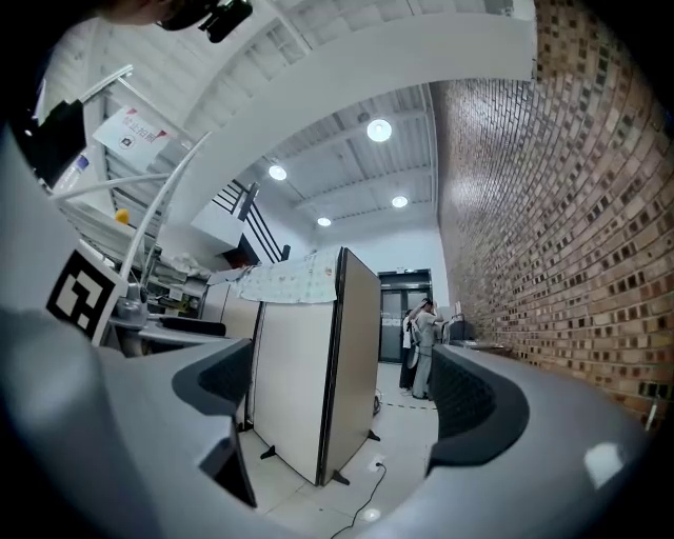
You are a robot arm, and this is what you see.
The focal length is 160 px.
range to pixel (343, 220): 7.124 meters.
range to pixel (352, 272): 1.171 meters.
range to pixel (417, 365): 2.434 meters.
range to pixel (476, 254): 2.084 meters.
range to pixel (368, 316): 1.380 meters.
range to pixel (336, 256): 1.111 meters.
